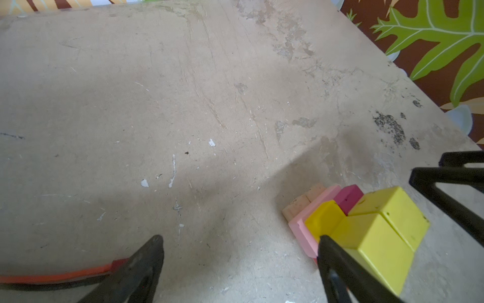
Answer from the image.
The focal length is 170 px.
In a selfie-style mirrored version of this photo, is the yellow brick at (323, 219) on the right side?
1. yes
2. no
2
If I push the magenta brick at (350, 196) from its right side, will it move toward the centre or away from the centre of the photo?
1. away from the centre
2. toward the centre
2
Relative to the yellow brick at (323, 219), is the camera's pointing error a leftward one?
1. yes
2. no
1
